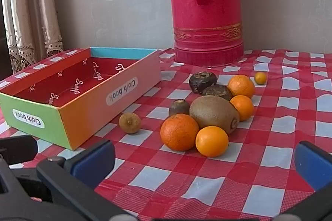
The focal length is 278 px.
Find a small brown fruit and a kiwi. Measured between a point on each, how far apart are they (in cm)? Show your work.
Small brown fruit: at (130, 122), depth ≈ 32.3 cm
Kiwi: at (214, 112), depth ≈ 29.7 cm
Offset in the image plane ≈ 10.1 cm
Depth offset = 32.3 - 29.7 = 2.6 cm
Straight-line distance = √(offset in the image plane² + depth offset²) = √(10.1² + 2.6²) = 10.4 cm
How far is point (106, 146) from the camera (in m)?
0.118
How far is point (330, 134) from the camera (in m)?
0.293
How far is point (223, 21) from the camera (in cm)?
52.7
